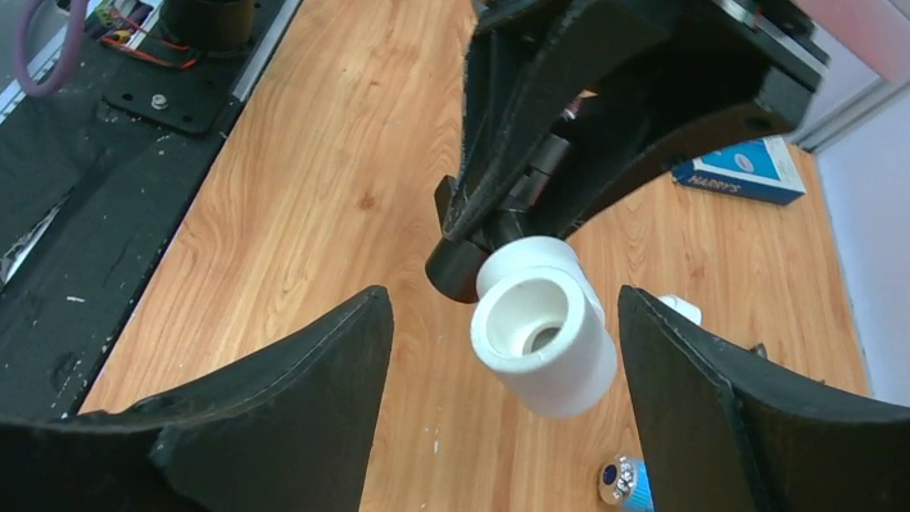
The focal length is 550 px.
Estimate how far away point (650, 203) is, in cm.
60.5
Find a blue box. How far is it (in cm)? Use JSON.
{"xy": [748, 171], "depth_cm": 66.1}
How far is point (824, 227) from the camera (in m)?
0.741
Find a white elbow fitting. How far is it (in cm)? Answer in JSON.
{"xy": [562, 375], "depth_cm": 15.2}
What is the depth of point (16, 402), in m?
0.296
